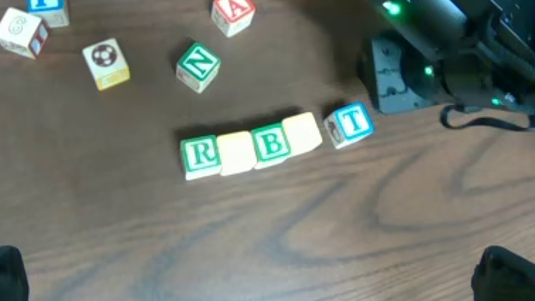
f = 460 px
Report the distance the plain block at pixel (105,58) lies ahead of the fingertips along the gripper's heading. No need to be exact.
About 31 centimeters, forward only.

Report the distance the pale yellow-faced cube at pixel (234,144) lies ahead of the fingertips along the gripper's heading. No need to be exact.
About 27 centimeters, forward only.

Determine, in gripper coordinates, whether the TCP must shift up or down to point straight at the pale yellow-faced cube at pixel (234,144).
Shift down.

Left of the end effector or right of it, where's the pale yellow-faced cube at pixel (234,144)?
Left, as far as I can tell.

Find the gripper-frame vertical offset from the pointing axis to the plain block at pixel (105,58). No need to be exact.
The gripper should go 6 centimeters down.

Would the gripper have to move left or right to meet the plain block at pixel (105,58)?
Looks like left.

